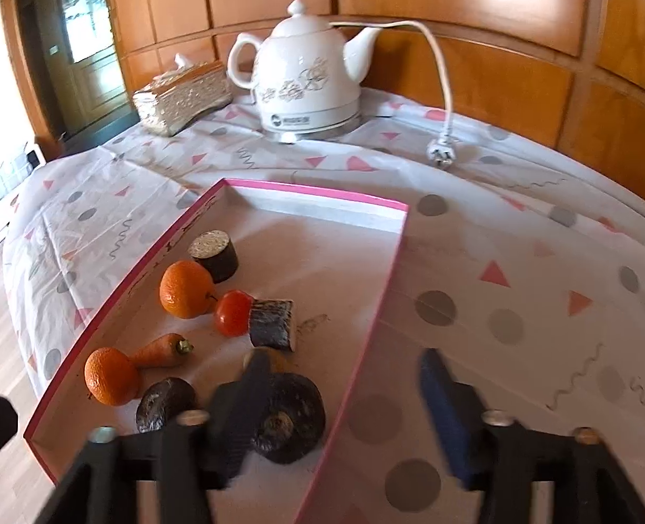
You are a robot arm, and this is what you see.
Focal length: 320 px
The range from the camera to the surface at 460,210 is 28.6 centimetres.
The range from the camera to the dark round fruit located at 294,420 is 14.3 centimetres.
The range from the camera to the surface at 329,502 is 13.5 centimetres.
